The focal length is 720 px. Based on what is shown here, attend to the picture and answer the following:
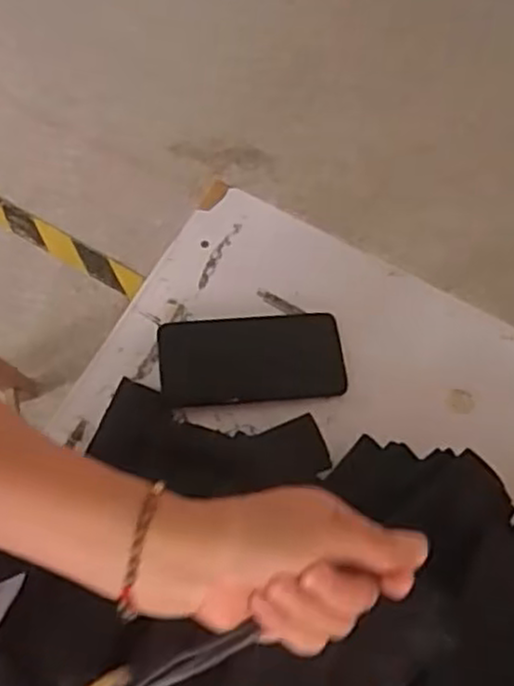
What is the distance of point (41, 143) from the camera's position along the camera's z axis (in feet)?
5.249

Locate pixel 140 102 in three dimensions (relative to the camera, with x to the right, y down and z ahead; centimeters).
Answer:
(-28.0, -58.2, 167.0)

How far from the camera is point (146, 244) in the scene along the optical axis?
1582mm

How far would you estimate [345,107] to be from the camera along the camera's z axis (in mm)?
1795

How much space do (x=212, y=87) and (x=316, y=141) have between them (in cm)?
29.1

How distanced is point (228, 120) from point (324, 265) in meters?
1.103

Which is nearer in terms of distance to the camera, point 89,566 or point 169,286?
point 89,566

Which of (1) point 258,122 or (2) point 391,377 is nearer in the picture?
(2) point 391,377

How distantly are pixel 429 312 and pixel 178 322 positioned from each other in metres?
0.233

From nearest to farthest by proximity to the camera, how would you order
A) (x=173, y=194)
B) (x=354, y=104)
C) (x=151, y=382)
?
(x=151, y=382), (x=173, y=194), (x=354, y=104)

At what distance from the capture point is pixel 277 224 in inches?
28.15

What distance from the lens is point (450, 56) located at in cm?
191.9

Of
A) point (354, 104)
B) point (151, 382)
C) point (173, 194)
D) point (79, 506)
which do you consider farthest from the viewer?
point (354, 104)

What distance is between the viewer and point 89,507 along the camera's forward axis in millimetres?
369

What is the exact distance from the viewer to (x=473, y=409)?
687 millimetres

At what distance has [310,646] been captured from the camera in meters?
0.399

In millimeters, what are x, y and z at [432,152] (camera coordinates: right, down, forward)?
(403, -449, 1717)

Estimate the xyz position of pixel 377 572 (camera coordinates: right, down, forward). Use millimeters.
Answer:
(61, 120, 407)

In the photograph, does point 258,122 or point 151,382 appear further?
point 258,122

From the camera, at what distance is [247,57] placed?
180.4 centimetres

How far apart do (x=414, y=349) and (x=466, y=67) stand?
1.468 metres

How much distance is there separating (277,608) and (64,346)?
1.180 metres

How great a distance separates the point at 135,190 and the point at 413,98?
746mm
